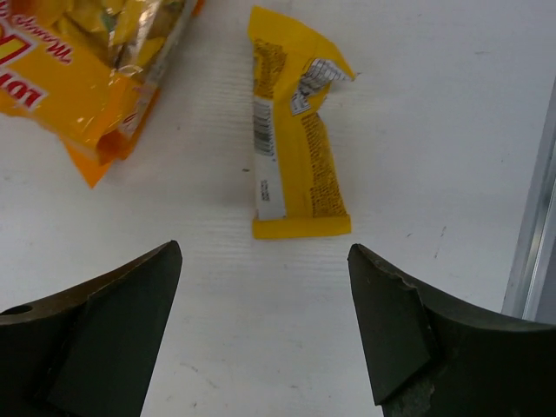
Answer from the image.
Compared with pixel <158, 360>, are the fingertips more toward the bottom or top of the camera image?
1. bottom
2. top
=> 2
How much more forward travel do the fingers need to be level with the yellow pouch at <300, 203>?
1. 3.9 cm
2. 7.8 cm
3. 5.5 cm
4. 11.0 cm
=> 3
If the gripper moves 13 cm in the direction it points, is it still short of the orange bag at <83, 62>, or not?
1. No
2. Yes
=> 1
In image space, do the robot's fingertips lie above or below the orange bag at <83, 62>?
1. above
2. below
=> 2
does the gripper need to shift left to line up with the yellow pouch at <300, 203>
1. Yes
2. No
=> 2
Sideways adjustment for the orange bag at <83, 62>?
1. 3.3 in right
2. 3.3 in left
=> 2
